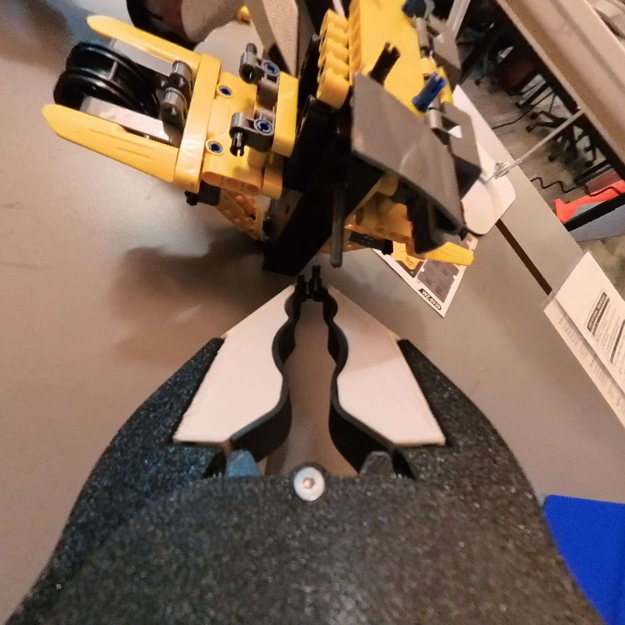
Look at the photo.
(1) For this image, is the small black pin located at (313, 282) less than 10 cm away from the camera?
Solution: no
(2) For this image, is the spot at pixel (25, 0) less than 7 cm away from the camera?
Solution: no
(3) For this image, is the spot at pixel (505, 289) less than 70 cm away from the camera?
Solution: yes
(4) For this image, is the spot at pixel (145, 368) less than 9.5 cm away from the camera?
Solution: no
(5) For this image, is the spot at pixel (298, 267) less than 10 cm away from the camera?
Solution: no
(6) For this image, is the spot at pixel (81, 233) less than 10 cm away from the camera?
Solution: no
